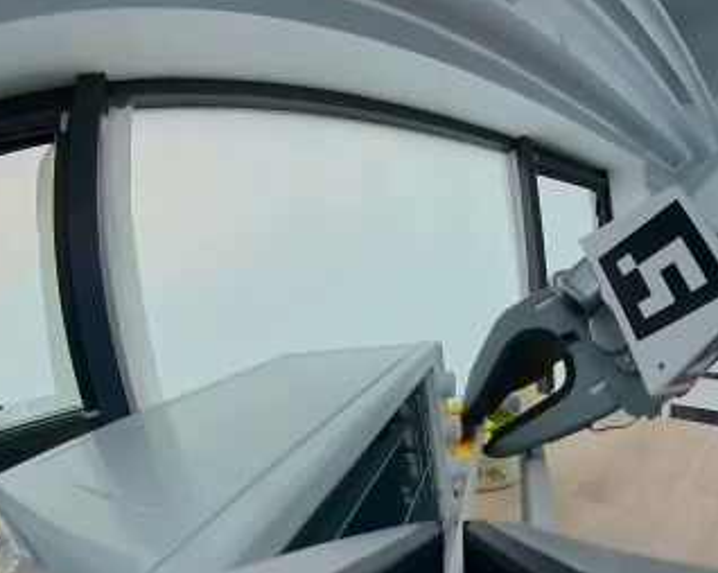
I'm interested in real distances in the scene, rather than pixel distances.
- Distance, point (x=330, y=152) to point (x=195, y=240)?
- About 49.3 cm.
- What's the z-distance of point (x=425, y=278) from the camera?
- About 123.7 cm.
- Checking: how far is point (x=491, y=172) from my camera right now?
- About 139.6 cm.
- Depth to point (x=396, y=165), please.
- About 120.8 cm.
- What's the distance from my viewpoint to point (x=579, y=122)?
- About 124.7 cm.
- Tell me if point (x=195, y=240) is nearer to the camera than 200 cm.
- Yep.
